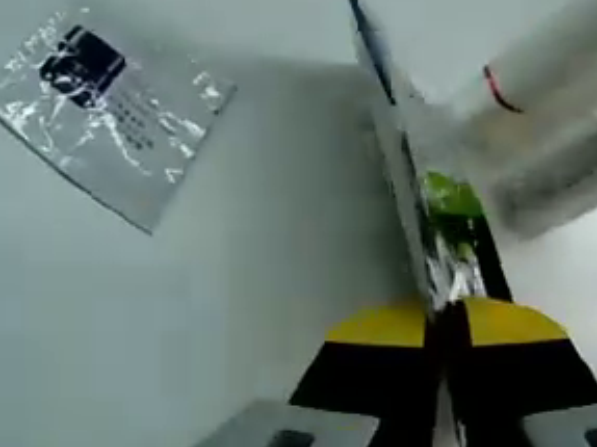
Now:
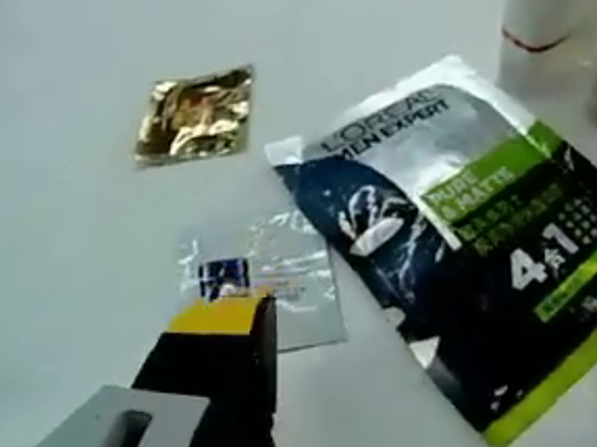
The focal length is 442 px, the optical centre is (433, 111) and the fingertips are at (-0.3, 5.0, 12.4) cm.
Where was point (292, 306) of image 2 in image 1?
[125, 149]
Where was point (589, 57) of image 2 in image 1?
[532, 145]
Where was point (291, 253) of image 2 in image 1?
[170, 101]
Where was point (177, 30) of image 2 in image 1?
out of view
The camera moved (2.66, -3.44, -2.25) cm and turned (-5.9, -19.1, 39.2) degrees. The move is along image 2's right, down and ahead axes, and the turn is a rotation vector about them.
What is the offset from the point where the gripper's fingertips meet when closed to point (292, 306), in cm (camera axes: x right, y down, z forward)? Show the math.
In image 1: (125, 149)
Lens distortion: noticeable, but triangulation still works here
Without the rotation = (125, 149) rotated by (5.9, 19.1, -39.2) degrees = (364, 218)
Shift in y = 218 - 306 = -88 px
Pixels from centre = 218 - 111 = 107 px
Depth = (focal length × move down - pixels from centre × move ahead) / shift = (442 × (-3.44) - 107 × (-2.25)) / (-88) = (-1520.48 - (-240.75)) / (-88) = -1279.73 / (-88) = 14.5 cm
Right of the camera ≈ -5.2 cm
Down from the camera ≈ 7.2 cm
Offset = (right, down, depth) - fingertips = (-5.2, 7.2, 14.5) - (-0.3, 5.0, 12.4) = (-4.9, 2.2, 2.1) cm
Between the fingers? no
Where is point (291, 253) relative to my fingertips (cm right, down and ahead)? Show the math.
In image 1: (170, 101)
Lens distortion: noticeable, but triangulation still works here
Without the rotation = (170, 101) rotated by (5.9, 19.1, -39.2) degrees = (364, 165)
Shift in y = 165 - 253 = -88 px
Pixels from centre = 165 - 111 = 54 px
Depth = (focal length × move down - pixels from centre × move ahead) / shift = (442 × (-3.44) - 54 × (-2.25)) / (-88) = (-1520.48 - (-121.5)) / (-88) = -1398.98 / (-88) = 15.9 cm
Right of the camera ≈ -5.5 cm
Down from the camera ≈ 5.5 cm
Offset = (right, down, depth) - fingertips = (-5.5, 5.5, 15.9) - (-0.3, 5.0, 12.4) = (-5.2, 0.5, 3.5) cm
Between the fingers? no
